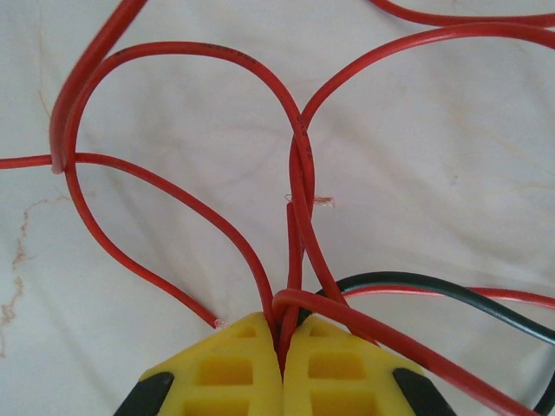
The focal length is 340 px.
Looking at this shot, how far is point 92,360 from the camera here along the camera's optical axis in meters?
0.125

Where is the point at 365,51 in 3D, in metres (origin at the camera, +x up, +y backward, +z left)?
(0.055, -0.119, -0.031)

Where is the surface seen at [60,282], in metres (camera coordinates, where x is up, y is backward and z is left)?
(-0.029, -0.130, 0.084)

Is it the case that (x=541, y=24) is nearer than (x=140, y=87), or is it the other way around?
(x=541, y=24)

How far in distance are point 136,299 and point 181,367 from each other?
0.067 m

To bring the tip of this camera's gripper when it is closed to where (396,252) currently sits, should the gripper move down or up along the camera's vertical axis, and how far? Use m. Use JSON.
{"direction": "up", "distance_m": 0.020}

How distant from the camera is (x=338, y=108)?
119 mm

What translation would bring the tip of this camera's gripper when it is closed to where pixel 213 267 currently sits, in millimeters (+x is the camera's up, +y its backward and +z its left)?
(14, -28, 24)

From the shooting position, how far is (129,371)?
0.403ft

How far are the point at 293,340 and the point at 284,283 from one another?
40mm

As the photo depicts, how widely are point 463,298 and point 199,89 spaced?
0.376 feet

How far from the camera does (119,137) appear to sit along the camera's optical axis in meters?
0.131

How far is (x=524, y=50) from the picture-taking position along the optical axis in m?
0.111

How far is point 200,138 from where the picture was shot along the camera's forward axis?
0.126 meters

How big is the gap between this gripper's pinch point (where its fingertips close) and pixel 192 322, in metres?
0.042

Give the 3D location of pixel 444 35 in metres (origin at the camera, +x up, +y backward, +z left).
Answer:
(0.055, -0.109, -0.054)

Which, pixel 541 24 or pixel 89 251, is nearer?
pixel 541 24

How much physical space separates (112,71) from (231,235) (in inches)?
3.24

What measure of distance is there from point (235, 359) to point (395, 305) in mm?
61

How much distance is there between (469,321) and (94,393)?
13.3 centimetres

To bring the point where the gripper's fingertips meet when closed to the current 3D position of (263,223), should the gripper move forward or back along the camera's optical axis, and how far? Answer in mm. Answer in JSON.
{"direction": "forward", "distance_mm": 26}

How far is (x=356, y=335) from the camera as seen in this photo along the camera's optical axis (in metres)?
0.076

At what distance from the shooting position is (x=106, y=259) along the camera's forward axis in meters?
0.127

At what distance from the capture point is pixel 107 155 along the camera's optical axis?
0.429ft
